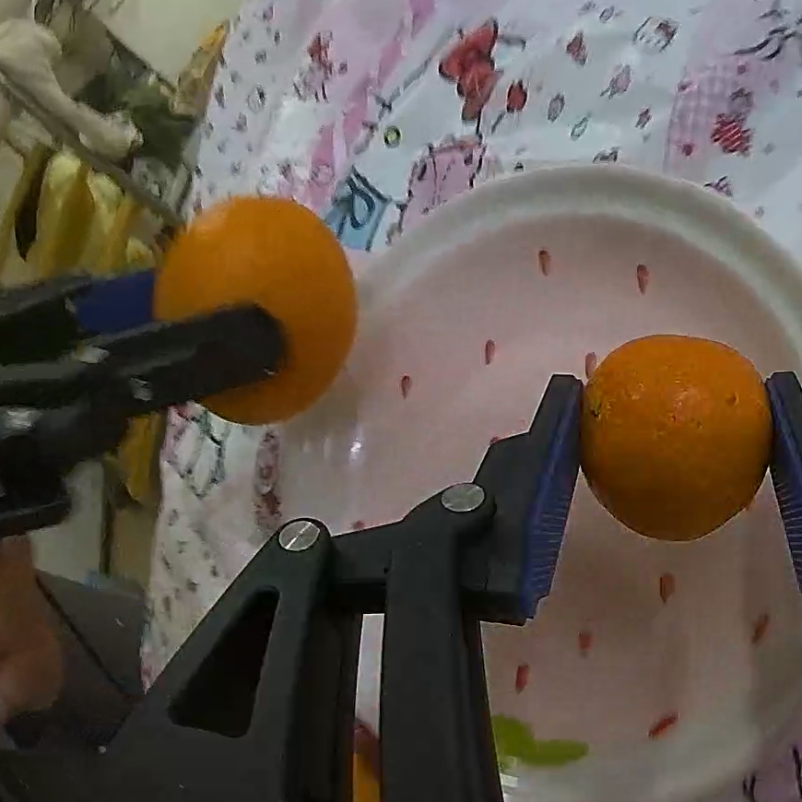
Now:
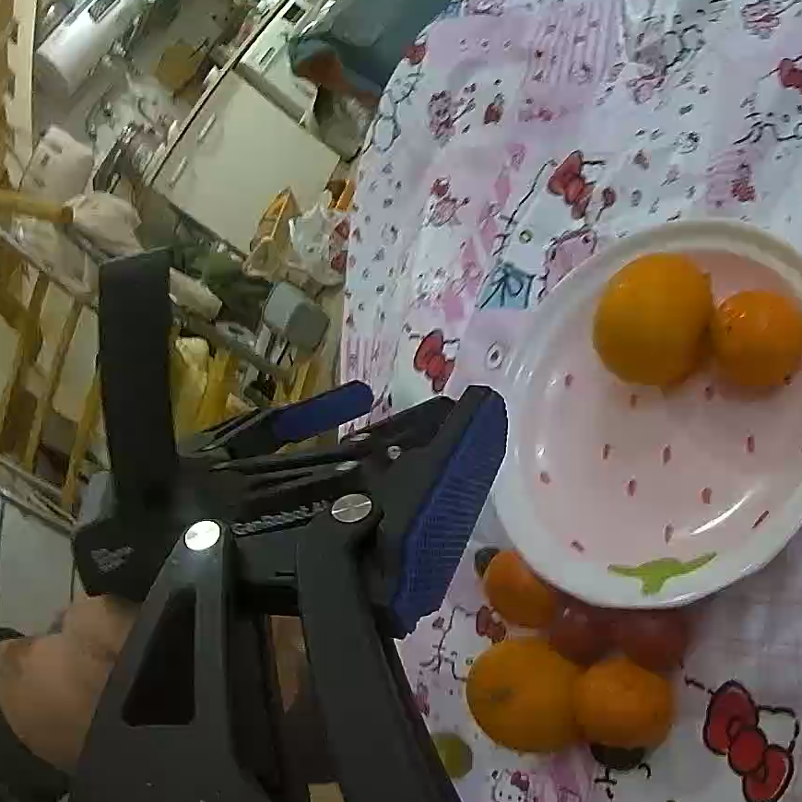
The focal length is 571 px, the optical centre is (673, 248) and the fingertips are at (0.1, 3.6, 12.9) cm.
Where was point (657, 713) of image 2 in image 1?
out of view
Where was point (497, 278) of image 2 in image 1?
[342, 194]
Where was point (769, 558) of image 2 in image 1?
[685, 800]
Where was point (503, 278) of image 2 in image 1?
[349, 196]
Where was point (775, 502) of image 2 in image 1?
[691, 705]
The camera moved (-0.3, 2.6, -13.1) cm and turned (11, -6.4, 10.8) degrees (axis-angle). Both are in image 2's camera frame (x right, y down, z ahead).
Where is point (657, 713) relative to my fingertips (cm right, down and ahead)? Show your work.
In image 1: out of view, so can't triangulate
Estimated depth ≈ 17.4 cm
Right of the camera ≈ -0.7 cm
Down from the camera ≈ 18.9 cm
From the fingertips = (right, down, depth) - fingertips = (-0.7, 18.9, 17.4) - (0.1, 3.6, 12.9) = (-0.8, 15.3, 4.5) cm
Is that point where the fingertips would close? no
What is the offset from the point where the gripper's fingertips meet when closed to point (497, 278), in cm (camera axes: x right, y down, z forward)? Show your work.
In image 1: (342, 194)
Lens distortion: significant, but it mostly cancels in the depth
Corrected for the turn = (342, 194) rotated by (-11, 6.4, -10.8) degrees = (425, 358)
Parallax in y = 358 - 278 = 80 px
Pixels from centre = 358 - 248 = 110 px
Depth = (focal length · move down - pixels from centre · move ahead) / parallax = (571 · 2.6 - 110 · (-13.1)) / 80 = (1484.6 - (-1441)) / 80 = 2925.6 / 80 = 36.6 cm
Right of the camera ≈ -11.7 cm
Down from the camera ≈ 2.0 cm
From the fingertips = (right, down, depth) - fingertips = (-11.7, 2.0, 36.6) - (0.1, 3.6, 12.9) = (-11.8, -1.6, 23.7) cm
Is that point where the fingertips would close? no
